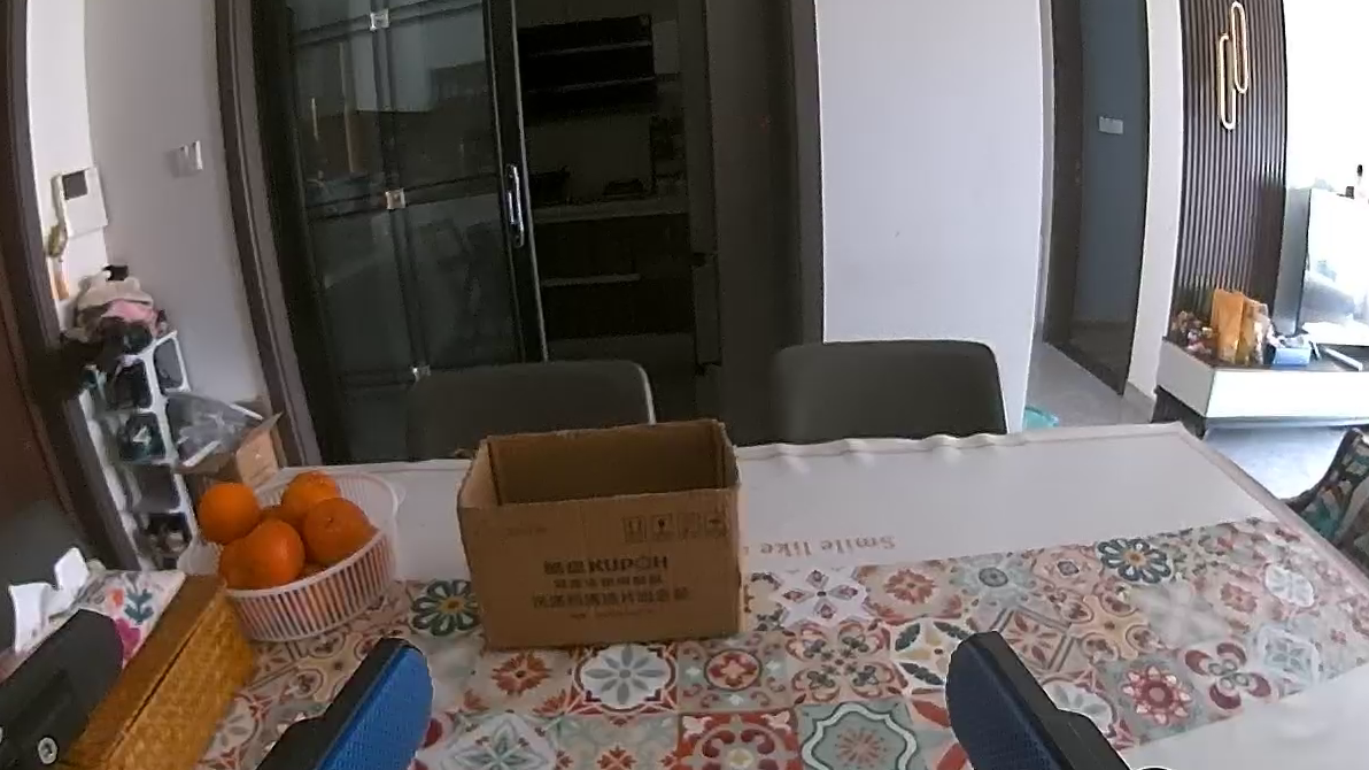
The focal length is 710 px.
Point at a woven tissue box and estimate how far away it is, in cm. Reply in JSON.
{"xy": [136, 752], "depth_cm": 38.8}
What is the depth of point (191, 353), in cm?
177.2
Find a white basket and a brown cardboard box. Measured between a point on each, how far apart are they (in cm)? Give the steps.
White basket: pixel (308, 607), depth ~ 61.5 cm
Brown cardboard box: pixel (595, 534), depth ~ 56.7 cm
Offset across the image ~ 31.1 cm
Depth offset = 61.5 - 56.7 = 4.8 cm
Straight-line distance = sqrt(offset across the image**2 + depth offset**2) = sqrt(31.1**2 + 4.8**2) = 31.5 cm
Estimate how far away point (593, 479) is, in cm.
70.4
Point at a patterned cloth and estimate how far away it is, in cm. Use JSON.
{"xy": [1169, 632], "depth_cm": 55.4}
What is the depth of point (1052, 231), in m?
3.503
